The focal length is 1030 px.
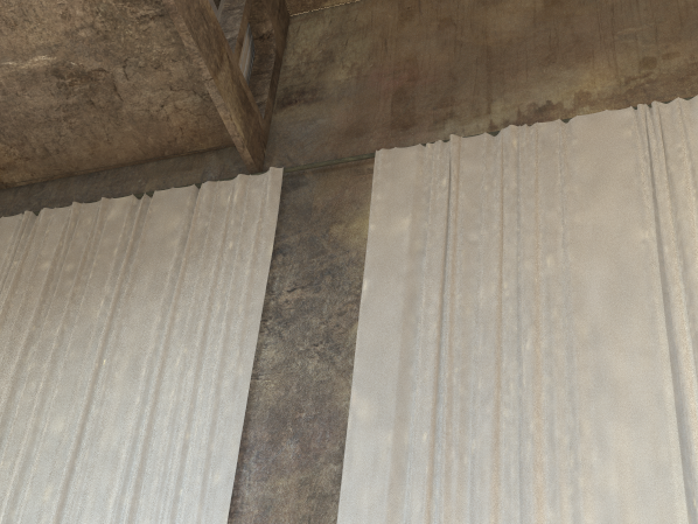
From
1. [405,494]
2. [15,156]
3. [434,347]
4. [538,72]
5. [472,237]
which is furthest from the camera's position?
[15,156]

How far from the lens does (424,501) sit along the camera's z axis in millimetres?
7569

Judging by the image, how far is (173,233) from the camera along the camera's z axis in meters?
10.5

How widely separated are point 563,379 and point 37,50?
630cm

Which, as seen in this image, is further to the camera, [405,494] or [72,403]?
[72,403]

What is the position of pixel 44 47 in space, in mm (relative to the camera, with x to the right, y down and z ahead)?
(-3106, -2182, 10557)

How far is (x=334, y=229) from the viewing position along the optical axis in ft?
33.0

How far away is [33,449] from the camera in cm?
914

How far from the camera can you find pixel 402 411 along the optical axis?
8.24m

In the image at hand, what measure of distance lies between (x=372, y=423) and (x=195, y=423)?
5.34 ft

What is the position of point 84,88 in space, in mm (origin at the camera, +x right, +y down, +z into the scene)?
(-2801, -1831, 10929)

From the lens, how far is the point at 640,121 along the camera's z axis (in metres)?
9.56

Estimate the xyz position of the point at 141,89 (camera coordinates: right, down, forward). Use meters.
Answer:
(-2.18, -1.81, 10.88)

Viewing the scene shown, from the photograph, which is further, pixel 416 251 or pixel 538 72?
pixel 538 72

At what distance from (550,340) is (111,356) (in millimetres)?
4075

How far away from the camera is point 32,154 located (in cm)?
1173

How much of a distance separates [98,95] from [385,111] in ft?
10.0

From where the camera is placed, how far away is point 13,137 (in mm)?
11537

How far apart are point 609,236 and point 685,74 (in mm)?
2224

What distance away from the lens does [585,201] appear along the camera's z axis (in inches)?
360

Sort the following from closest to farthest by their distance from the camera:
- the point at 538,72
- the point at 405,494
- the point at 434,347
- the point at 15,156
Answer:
the point at 405,494 < the point at 434,347 < the point at 538,72 < the point at 15,156

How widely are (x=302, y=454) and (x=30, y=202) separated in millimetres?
5282

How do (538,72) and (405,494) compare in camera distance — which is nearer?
(405,494)
